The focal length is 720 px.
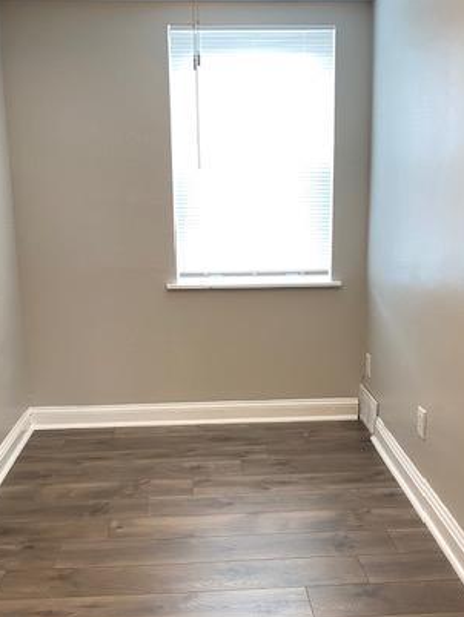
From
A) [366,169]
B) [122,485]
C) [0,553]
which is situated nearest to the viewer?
[0,553]

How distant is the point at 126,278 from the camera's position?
13.9ft

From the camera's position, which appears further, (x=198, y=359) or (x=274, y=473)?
(x=198, y=359)

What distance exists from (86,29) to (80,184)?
0.83 meters

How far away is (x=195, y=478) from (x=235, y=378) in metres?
0.93

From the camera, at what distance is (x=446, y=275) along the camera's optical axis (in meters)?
2.88

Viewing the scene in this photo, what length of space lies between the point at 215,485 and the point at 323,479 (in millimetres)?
535

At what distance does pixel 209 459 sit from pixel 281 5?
2.51 metres

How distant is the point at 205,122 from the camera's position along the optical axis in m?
4.12

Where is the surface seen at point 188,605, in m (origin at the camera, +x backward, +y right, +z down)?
(-2.50, -0.15, 1.05)

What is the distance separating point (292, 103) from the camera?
4133 millimetres

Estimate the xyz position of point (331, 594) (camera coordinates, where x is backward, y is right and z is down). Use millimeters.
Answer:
(-2555, 359, 1038)

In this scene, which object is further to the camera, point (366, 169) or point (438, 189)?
point (366, 169)

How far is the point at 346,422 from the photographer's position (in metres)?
4.32

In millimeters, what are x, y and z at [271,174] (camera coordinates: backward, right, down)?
(-4186, 227, -774)

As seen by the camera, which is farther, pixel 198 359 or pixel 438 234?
pixel 198 359

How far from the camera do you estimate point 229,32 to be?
4040 millimetres

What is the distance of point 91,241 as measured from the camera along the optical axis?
4195mm

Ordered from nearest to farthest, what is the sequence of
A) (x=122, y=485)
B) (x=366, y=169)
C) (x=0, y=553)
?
(x=0, y=553), (x=122, y=485), (x=366, y=169)

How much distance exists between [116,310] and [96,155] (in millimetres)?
897

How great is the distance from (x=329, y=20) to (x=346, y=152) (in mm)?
718

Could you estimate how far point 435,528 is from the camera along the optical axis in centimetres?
297

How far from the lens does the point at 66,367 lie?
4.30m
